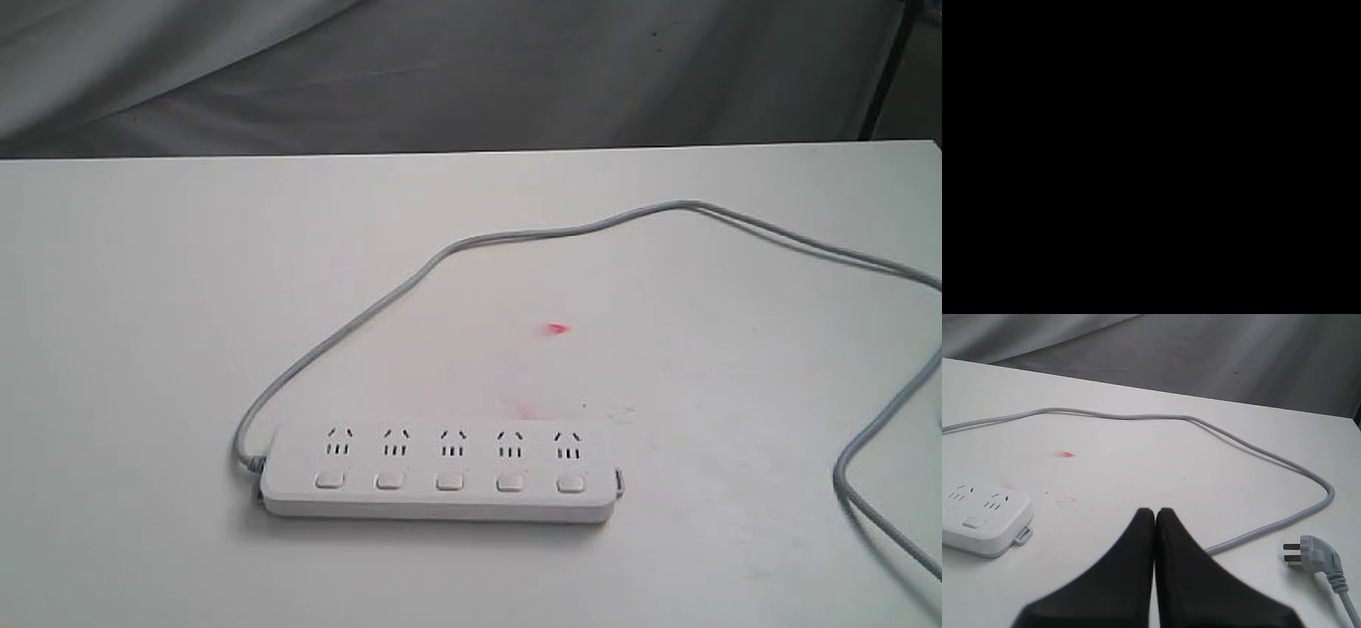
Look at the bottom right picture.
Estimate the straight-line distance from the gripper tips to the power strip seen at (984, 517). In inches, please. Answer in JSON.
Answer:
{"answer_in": 10.1}
